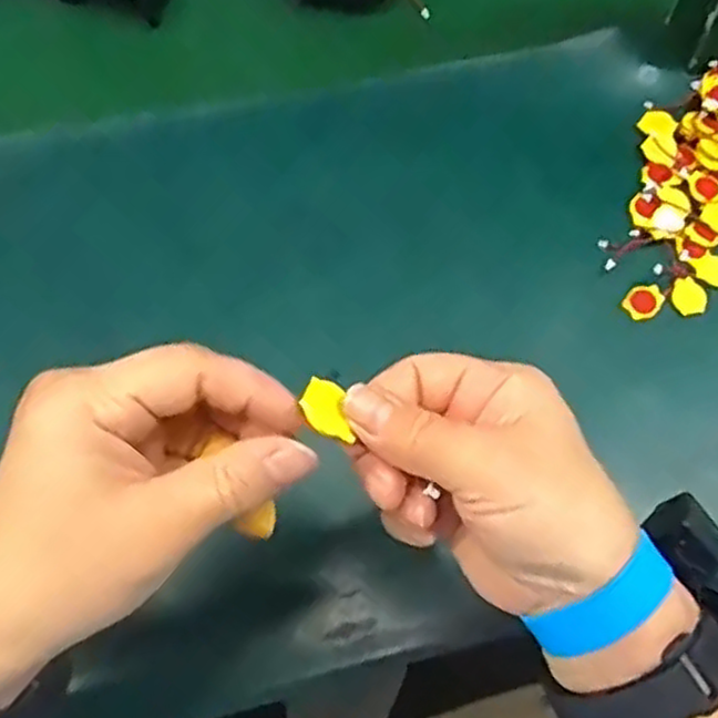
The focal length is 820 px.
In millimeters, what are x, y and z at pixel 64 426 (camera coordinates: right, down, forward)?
(-87, 20, 253)

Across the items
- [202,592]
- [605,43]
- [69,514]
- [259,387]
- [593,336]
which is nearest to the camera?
[69,514]

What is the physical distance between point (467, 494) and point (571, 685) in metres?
0.09

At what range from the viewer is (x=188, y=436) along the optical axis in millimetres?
295

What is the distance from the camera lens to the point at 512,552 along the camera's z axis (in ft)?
0.88

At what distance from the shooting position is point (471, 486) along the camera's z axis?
269 mm

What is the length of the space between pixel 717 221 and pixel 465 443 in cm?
31.4

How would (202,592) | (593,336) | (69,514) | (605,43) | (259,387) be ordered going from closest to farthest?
(69,514) → (259,387) → (202,592) → (593,336) → (605,43)

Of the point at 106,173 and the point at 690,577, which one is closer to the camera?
the point at 690,577

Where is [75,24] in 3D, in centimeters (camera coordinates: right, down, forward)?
(-18.6, -22.1, 57.4)

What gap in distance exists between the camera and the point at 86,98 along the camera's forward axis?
574mm

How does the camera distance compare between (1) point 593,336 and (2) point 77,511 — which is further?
(1) point 593,336

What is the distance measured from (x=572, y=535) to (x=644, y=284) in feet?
0.86

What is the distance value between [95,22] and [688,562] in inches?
19.86

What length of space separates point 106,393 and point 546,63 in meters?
0.39

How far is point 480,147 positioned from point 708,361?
18.8 cm

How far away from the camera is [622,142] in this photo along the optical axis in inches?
20.39

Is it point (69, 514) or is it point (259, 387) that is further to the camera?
point (259, 387)

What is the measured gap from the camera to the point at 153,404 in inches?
10.35

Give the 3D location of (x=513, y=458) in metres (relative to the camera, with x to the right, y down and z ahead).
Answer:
(0.051, 0.032, 0.264)

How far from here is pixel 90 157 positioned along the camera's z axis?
499 mm

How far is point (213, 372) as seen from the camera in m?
0.27

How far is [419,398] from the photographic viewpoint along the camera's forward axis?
0.30m
